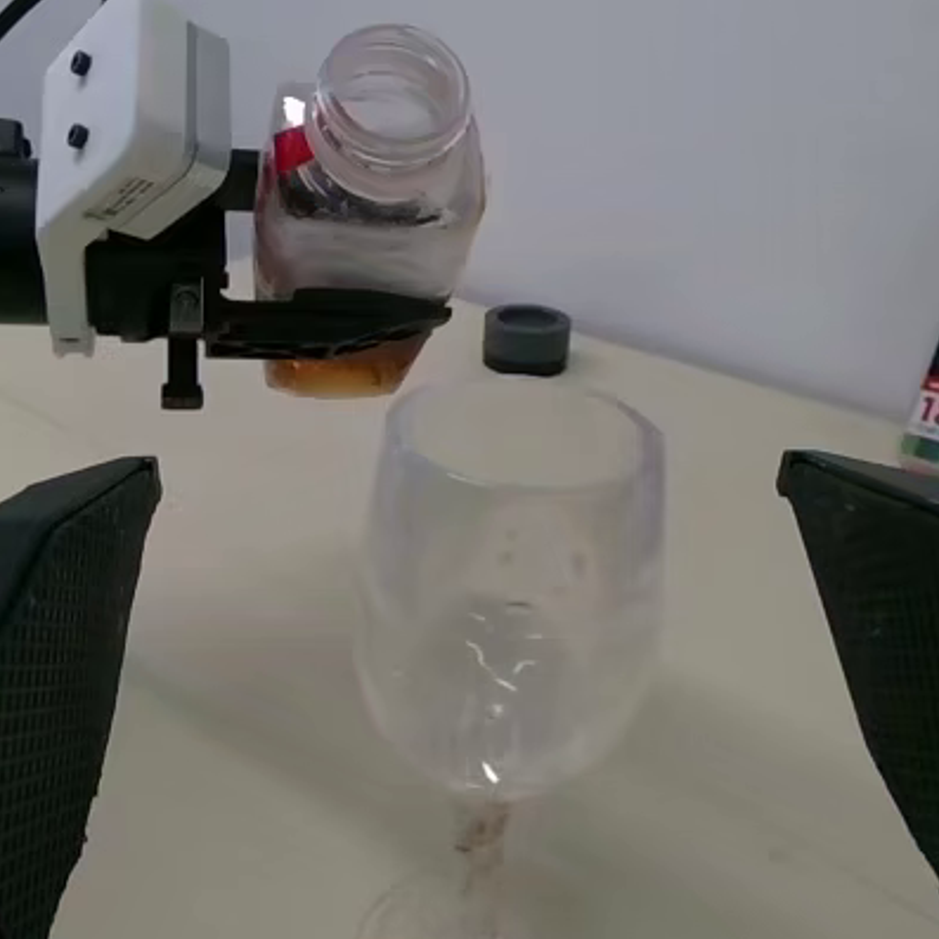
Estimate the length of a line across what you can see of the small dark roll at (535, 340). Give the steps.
Actual size: about 6.0 cm
Endpoints: (484, 336), (569, 343)
Apparent size = sqrt((569 - 484)^2 + (343 - 336)^2) = 85 px
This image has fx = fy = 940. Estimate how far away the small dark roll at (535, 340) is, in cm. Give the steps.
Distance from the camera = focal length * actual size / apparent size = 940 * 6.0 / 85 = 66.4 cm
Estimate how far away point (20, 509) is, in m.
0.079
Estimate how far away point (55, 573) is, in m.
0.073
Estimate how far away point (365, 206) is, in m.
0.232
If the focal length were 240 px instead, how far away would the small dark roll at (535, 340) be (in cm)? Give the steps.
Distance from the camera = focal length * actual size / apparent size = 240 * 6.0 / 85 = 16.9 cm
